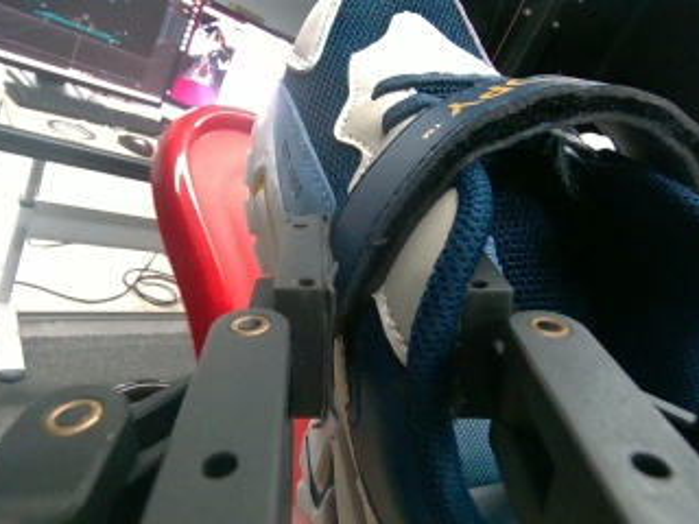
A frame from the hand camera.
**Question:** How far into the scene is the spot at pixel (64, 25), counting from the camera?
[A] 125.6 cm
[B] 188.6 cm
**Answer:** [A]

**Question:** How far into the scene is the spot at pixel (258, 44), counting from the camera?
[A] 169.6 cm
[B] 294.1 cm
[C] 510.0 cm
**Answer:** [A]

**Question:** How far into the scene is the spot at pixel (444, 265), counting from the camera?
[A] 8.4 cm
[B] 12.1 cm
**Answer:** [A]

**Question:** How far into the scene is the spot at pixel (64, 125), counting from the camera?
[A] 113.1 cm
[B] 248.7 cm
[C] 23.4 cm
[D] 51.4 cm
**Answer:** [A]

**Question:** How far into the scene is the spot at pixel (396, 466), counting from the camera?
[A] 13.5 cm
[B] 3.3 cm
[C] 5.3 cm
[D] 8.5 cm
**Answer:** [D]

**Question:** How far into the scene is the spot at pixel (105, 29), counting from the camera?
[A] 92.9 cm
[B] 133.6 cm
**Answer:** [B]

